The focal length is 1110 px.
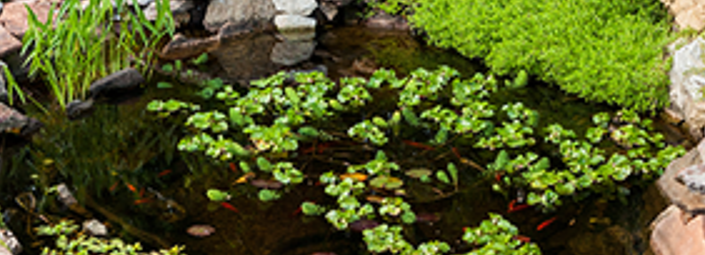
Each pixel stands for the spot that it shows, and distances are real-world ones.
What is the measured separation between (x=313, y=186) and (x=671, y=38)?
2.16 meters

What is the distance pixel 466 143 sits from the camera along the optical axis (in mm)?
5202

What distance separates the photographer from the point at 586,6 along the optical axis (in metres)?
6.10

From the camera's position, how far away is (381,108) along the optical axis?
563 cm

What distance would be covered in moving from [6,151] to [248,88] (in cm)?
132

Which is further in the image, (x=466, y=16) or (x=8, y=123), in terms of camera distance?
(x=466, y=16)

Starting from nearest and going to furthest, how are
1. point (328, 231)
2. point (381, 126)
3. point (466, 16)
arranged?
point (328, 231)
point (381, 126)
point (466, 16)

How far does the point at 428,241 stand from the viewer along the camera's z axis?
14.3 ft

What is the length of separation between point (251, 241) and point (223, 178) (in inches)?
23.5

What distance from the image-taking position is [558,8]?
20.1ft

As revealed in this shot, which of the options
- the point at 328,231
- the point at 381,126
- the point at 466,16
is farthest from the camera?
the point at 466,16

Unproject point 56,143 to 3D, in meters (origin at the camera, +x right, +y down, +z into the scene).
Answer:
(-1.39, 0.08, 5.32)

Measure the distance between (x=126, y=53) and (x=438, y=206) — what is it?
2.39 metres

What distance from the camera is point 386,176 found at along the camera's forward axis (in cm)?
484

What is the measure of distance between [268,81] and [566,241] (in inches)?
84.5

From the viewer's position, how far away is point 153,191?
15.9ft

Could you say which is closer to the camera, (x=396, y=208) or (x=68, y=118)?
(x=396, y=208)

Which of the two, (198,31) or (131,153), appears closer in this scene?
(131,153)

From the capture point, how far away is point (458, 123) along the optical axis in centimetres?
535

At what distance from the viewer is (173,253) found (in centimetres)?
430

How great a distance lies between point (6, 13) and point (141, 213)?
2.23 metres

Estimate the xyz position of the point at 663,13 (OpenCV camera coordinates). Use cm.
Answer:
(172, -63, 605)

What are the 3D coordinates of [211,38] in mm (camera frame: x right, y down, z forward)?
(-849, -535, 6805)
